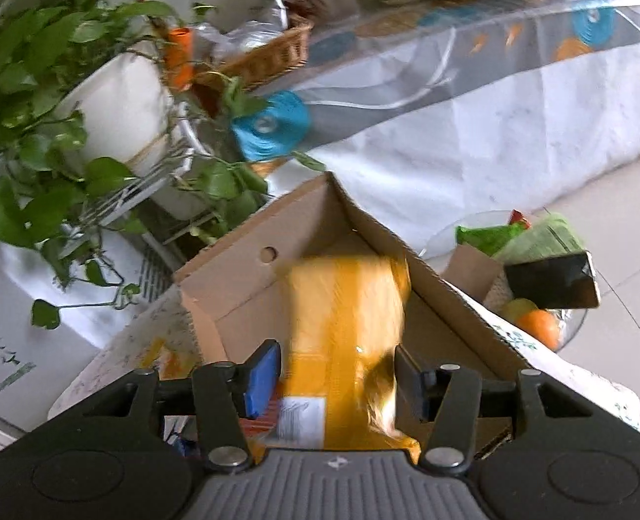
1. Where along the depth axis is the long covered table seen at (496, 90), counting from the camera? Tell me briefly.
Estimated at 0.470m.
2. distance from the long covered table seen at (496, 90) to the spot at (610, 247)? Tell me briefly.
Roughly 0.369m.
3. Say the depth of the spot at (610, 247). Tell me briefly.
That's 0.533m.
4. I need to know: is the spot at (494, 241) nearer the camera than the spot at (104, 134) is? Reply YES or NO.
NO
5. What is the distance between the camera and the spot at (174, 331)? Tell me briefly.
Estimated at 0.444m.
